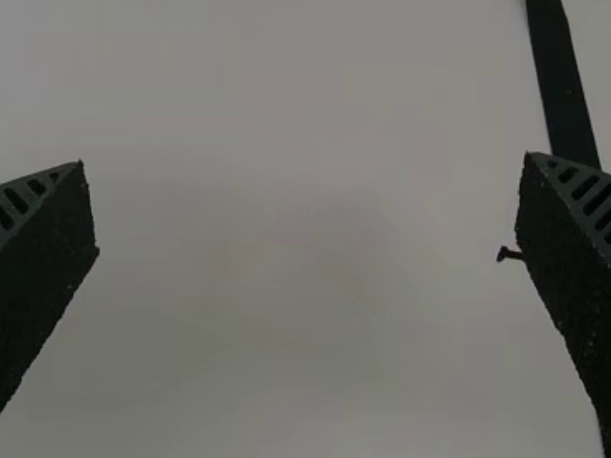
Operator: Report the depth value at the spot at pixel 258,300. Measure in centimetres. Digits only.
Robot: 29.7
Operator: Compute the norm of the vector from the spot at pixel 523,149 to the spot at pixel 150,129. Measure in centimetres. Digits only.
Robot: 20.0
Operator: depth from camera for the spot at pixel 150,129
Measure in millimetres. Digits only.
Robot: 355
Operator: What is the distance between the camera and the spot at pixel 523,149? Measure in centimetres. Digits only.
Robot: 33.8
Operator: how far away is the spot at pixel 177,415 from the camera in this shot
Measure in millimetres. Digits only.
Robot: 271
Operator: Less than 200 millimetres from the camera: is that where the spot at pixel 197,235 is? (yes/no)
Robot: No
